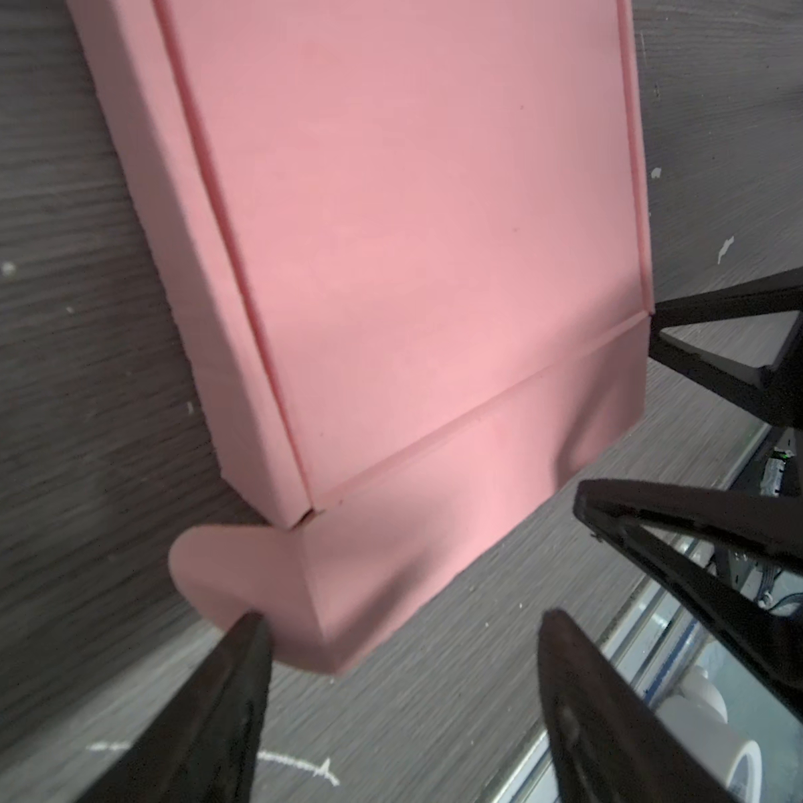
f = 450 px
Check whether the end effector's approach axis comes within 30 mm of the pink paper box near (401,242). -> Nope
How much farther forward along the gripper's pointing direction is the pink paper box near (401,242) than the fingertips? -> Approximately 38 mm.
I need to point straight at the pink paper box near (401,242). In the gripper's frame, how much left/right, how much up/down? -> 2 mm right; 70 mm up.
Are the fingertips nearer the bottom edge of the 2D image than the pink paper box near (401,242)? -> Yep.
